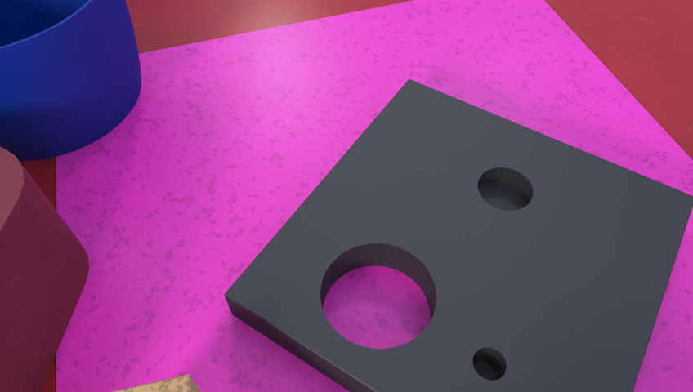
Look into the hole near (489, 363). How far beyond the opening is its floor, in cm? 1.7
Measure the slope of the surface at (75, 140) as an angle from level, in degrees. 77
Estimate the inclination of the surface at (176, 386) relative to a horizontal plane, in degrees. 0
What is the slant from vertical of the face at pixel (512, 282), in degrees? 90
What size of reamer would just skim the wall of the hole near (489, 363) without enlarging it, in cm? 1.4
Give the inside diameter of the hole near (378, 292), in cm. 5.2
